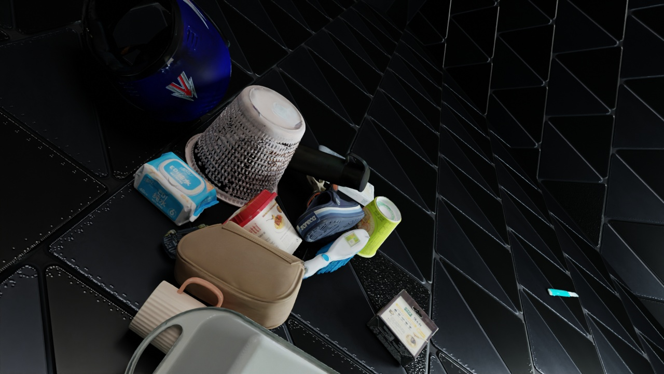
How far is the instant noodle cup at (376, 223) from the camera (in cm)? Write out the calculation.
Opposite edges: (395, 204), (357, 254)
Actual size: about 15.0 cm
Apparent size = sqrt((395 - 357)^2 + (254 - 204)^2) = 63 px
Focal length: about 480 px
Depth = focal length * actual size / apparent size = 480 * 15.0 / 63 = 114.3 cm
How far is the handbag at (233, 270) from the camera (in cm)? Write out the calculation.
Opposite edges: (181, 239), (295, 301)
Actual size: about 20.9 cm
Apparent size = sqrt((295 - 181)^2 + (301 - 239)^2) = 130 px
Depth = focal length * actual size / apparent size = 480 * 20.9 / 130 = 77.2 cm
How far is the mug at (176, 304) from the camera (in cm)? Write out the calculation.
Opposite edges: (141, 337), (206, 280)
Actual size: about 12.2 cm
Apparent size = sqrt((206 - 141)^2 + (337 - 280)^2) = 86 px
Depth = focal length * actual size / apparent size = 480 * 12.2 / 86 = 68.1 cm
